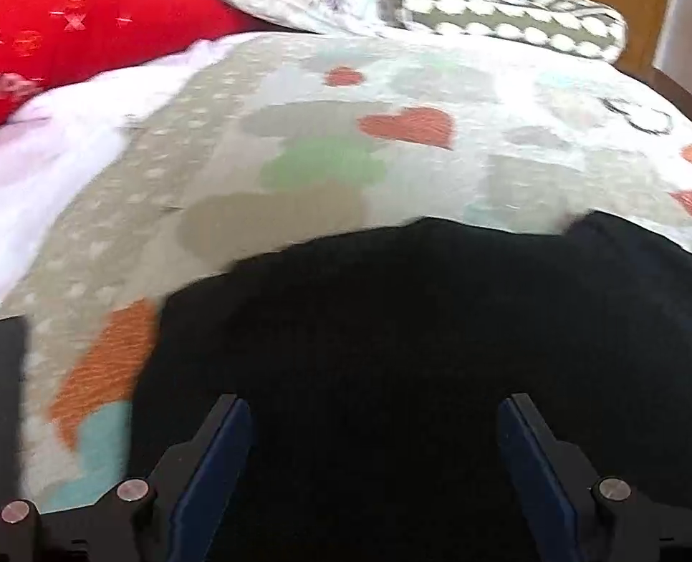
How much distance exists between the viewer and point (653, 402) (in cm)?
16.0

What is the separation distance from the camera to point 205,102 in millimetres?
429

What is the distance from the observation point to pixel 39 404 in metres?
0.183

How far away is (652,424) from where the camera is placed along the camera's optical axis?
154 millimetres

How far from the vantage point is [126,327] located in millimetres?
222

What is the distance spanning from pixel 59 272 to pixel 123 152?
0.511 ft

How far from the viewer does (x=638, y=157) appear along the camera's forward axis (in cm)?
35.9

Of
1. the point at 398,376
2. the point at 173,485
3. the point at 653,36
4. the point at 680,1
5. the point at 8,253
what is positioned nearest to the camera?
the point at 173,485

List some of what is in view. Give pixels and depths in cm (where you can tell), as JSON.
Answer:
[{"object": "red pillow", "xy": [3, 53]}, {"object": "bed", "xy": [468, 103], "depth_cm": 43.4}, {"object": "black pants", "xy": [468, 375], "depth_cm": 16.1}]

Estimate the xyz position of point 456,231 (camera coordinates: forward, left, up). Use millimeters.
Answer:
(208, -53, 24)

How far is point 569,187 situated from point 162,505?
34.8 cm

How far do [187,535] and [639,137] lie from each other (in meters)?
0.522

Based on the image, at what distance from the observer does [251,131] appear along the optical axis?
383 millimetres

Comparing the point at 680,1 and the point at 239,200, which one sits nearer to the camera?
the point at 239,200

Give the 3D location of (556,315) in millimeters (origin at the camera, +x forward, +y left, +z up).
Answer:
(186, -96, -16)

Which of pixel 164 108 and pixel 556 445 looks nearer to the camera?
pixel 556 445

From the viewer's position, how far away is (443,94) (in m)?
0.444

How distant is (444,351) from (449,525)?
0.066 m
